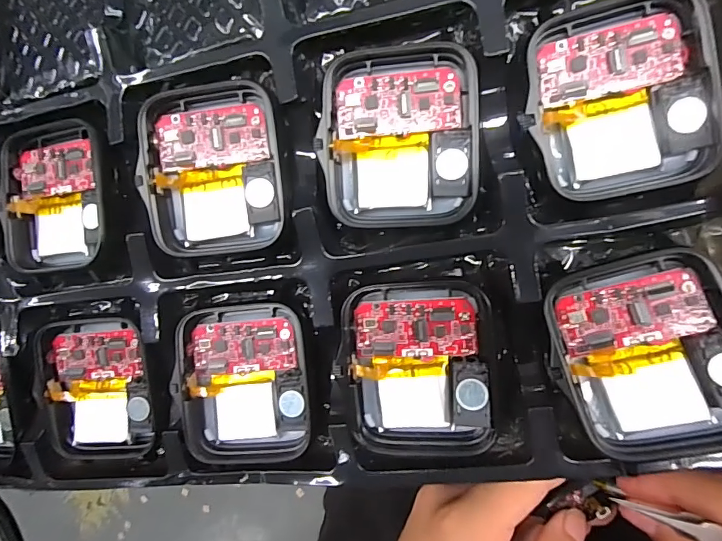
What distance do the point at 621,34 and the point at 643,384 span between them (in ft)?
0.26

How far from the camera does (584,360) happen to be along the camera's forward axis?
0.358 ft

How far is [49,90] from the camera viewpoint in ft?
0.41

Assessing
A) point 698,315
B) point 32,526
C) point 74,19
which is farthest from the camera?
point 32,526

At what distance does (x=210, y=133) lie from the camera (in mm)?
111

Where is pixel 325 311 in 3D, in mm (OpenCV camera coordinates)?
(-9, 10, 112)

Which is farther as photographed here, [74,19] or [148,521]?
[148,521]

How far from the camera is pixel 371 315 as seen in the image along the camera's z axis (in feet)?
0.37

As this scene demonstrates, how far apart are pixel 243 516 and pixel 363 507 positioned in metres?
0.76

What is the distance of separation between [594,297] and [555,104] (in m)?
0.05

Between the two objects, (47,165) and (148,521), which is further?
(148,521)

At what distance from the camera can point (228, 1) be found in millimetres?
114

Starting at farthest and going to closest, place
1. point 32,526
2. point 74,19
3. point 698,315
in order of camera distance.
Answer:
point 32,526, point 74,19, point 698,315

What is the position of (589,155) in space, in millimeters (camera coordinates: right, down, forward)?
(53, -27, 106)

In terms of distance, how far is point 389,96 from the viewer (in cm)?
10.7

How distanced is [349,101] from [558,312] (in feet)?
0.24

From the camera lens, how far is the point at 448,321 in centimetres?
11.0

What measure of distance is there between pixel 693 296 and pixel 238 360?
0.11 meters

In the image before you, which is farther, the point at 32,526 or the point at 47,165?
the point at 32,526

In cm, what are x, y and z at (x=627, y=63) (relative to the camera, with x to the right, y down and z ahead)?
(6.0, -4.7, 10.1)

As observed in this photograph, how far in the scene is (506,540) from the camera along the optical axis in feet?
0.63

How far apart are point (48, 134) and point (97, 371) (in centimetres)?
7.2

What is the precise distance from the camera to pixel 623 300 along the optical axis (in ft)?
0.34
